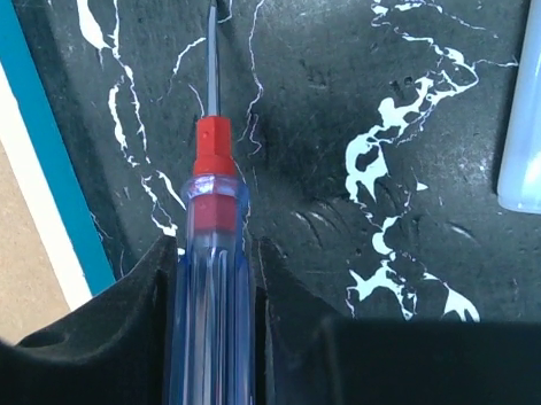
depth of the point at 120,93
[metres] 0.205
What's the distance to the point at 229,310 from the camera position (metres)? 0.124
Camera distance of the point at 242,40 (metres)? 0.187
